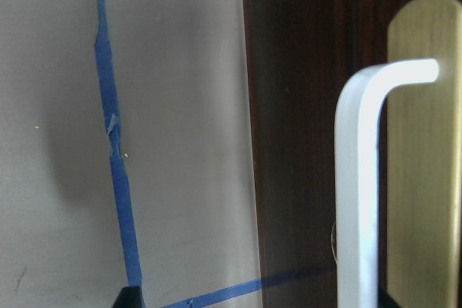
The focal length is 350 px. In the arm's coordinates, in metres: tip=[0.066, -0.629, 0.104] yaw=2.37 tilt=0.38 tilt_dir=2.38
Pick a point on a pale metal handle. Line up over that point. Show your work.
Pale metal handle: at (355, 211)
Where the gripper would land: (182, 228)
Gap right in the picture ≈ 0.023 m
Gap up in the picture ≈ 0.044 m
Picture right, in the arm's axes = (cos(yaw), sin(yaw)) = (cos(2.37), sin(2.37)) = (-0.717, 0.697)
Picture up, in the arm's axes = (-sin(yaw), cos(yaw)) = (-0.697, -0.717)
Move = gap right × picture right + gap up × picture up = 0.023 × (-0.717, 0.697) + 0.044 × (-0.697, -0.717) = (-0.047, -0.016) m
New position = tip + move = (0.066, -0.629) + (-0.047, -0.016) = (0.019, -0.645) m
Distance to move = √((-0.047)² + (-0.016)²) = 0.050 m
Lined up before the move (within 0.02 m)? 0.050 ≥ 0.02, so no
